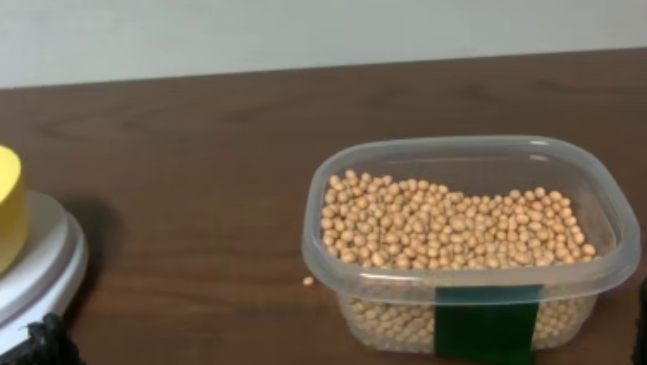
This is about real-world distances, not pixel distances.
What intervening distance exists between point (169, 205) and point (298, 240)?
11.4 cm

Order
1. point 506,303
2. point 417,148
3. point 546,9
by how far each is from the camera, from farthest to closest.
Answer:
point 546,9, point 417,148, point 506,303

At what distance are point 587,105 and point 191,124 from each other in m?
0.369

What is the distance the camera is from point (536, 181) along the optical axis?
0.324 meters

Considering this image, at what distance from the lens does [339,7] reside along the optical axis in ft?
1.895

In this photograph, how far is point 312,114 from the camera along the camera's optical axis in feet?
1.748

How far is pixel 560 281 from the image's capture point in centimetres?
23.9

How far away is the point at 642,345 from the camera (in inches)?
3.67

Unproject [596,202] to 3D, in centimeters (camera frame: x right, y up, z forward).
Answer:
(14.3, -1.0, 28.8)

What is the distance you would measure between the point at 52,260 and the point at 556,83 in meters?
0.462

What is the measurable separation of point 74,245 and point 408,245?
0.216 meters

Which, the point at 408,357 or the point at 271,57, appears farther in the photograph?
the point at 271,57

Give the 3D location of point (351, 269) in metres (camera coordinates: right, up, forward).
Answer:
(0.013, -0.039, 0.255)

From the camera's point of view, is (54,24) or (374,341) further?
(54,24)

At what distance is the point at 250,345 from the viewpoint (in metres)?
0.316

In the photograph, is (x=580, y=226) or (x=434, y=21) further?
(x=434, y=21)

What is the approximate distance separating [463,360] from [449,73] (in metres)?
0.360

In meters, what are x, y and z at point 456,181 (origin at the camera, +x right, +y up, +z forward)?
(0.080, 0.001, 0.332)

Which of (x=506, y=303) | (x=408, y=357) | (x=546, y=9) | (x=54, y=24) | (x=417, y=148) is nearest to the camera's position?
(x=506, y=303)

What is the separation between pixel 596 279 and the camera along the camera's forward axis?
239mm

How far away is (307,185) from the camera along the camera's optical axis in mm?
439

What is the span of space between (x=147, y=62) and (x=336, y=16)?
220 millimetres

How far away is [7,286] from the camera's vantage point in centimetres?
31.8
